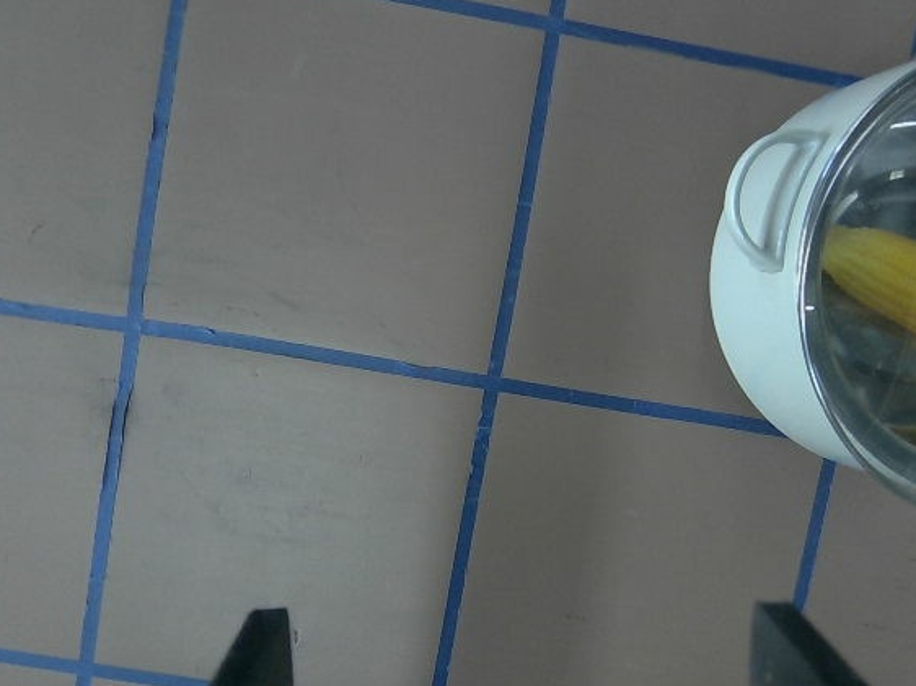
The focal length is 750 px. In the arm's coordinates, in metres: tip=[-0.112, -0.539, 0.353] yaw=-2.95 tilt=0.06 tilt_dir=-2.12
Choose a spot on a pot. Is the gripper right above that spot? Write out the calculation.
Pot: at (783, 318)
Going straight down, the gripper lands at: (455, 404)
Offset right in the image ≈ 0.170 m
Offset up in the image ≈ 0.059 m
Image right, in the arm's axes = (cos(yaw), sin(yaw)) = (cos(-2.95), sin(-2.95)) = (-0.982, -0.190)
Image up, in the arm's axes = (-sin(yaw), cos(yaw)) = (0.190, -0.982)
Move = offset right × image right + offset up × image up = 0.170 × (-0.982, -0.190) + 0.059 × (0.190, -0.982) = (-0.156, -0.090) m
New position = tip + move = (-0.112, -0.539) + (-0.156, -0.090) = (-0.268, -0.629) m
Length of the move = √((-0.156)² + (-0.090)²) = 0.180 m
Lined up (within 0.02 m)? 0.180 ≥ 0.02, so no
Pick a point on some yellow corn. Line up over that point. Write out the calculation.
Yellow corn: at (902, 277)
Going straight down, the gripper lands at: (455, 404)
Offset right in the image ≈ 0.251 m
Offset up in the image ≈ 0.081 m
Image right, in the arm's axes = (cos(yaw), sin(yaw)) = (cos(-2.95), sin(-2.95)) = (-0.982, -0.190)
Image up, in the arm's axes = (-sin(yaw), cos(yaw)) = (0.190, -0.982)
Move = offset right × image right + offset up × image up = 0.251 × (-0.982, -0.190) + 0.081 × (0.190, -0.982) = (-0.231, -0.127) m
New position = tip + move = (-0.112, -0.539) + (-0.231, -0.127) = (-0.343, -0.666) m
Length of the move = √((-0.231)² + (-0.127)²) = 0.264 m
Lined up before moving (within 0.02 m)? 0.264 ≥ 0.02, so no
